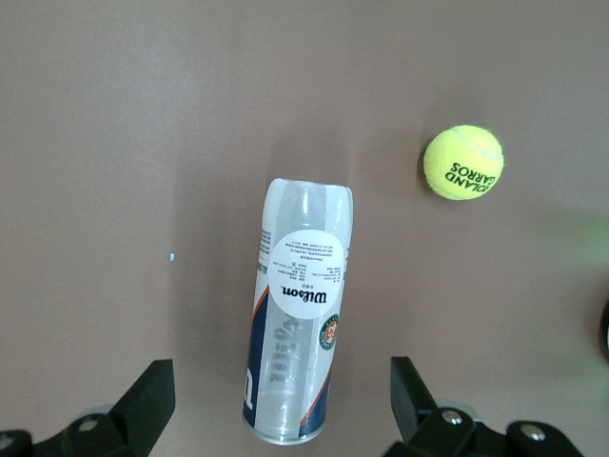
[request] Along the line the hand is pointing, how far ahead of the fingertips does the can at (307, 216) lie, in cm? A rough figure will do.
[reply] approx. 12 centimeters
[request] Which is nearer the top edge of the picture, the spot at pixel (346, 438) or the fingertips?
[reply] the fingertips
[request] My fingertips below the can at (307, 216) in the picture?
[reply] yes
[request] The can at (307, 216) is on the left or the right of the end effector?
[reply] right
